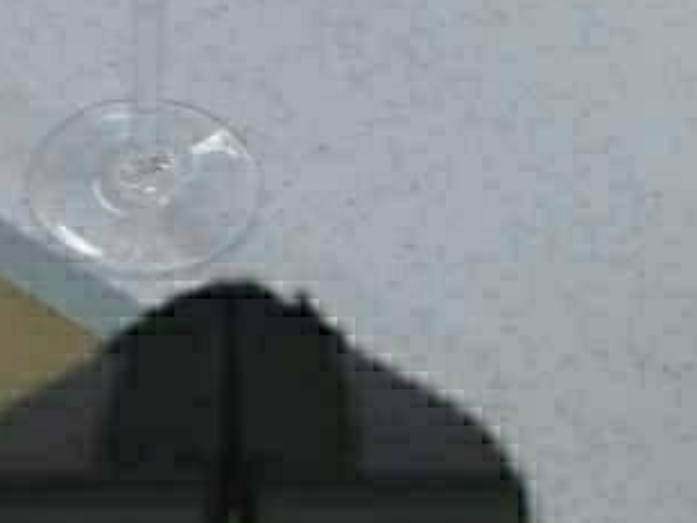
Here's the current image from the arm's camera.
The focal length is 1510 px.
**Question:** Tell me the distance from the camera to the point at <336, 105>. Use millimeters.
**Answer:** 481

**Question:** Which has the larger depth value, the point at <465, 216> or the point at <23, 356>?
**Answer:** point at <23, 356>

**Question:** distance from the point at <643, 184> to the point at <336, 105> (millimeters)?
**Answer:** 99

**Question:** What distance separates the point at <23, 356> from the point at <116, 211> (millimeters)?
**Answer:** 126

**Question:** Depth to the point at <505, 263>, please. Use millimeters.
**Answer:** 445

**Question:** Say the depth of the point at <116, 211>. Use millimeters.
**Answer:** 444

**Question:** Can you tell how far the point at <643, 184> is from the camera (millimeters)?
**Answer:** 471

